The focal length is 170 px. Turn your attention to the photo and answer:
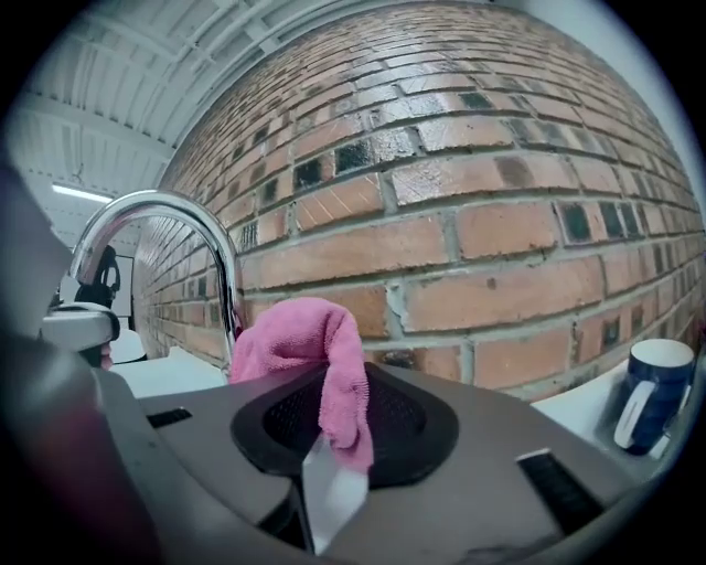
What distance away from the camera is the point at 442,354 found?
0.438 feet

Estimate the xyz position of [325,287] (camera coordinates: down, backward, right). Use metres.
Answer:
(0.008, -0.182, -0.026)

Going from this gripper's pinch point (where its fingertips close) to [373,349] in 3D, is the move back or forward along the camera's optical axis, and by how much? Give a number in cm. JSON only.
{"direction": "forward", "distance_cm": 5.1}

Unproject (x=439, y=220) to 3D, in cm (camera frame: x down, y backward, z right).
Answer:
(-5.7, -14.2, 8.6)

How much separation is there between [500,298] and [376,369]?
0.413 ft

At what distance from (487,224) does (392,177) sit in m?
0.108

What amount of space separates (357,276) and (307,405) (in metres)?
0.121

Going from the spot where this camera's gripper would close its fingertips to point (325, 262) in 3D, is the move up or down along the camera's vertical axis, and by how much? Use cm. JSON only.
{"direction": "up", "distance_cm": 7.3}

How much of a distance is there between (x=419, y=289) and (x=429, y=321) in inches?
1.22

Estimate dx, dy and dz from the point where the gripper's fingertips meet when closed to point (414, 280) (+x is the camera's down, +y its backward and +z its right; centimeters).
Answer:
(-5.2, -4.2, 6.7)

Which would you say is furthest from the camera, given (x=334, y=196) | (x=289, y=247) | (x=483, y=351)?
(x=289, y=247)

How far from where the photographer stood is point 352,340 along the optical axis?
4.01 inches

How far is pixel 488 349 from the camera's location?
0.118 m

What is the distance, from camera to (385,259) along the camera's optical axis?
0.523ft

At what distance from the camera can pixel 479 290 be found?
0.126m

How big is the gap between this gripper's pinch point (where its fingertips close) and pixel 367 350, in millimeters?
62

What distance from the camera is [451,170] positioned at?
138 millimetres

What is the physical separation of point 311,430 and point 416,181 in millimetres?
228

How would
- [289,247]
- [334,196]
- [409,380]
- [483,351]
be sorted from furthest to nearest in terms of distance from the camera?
1. [289,247]
2. [334,196]
3. [483,351]
4. [409,380]

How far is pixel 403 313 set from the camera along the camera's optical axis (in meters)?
0.150

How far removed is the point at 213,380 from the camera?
25.4 cm

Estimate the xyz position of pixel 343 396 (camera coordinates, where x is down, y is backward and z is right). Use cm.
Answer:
(7.4, -9.3, -0.4)

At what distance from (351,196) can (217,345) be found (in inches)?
13.91

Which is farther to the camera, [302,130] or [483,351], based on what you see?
[302,130]

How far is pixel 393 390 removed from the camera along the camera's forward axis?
73mm

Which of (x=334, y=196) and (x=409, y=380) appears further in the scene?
(x=334, y=196)

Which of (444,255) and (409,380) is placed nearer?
(409,380)
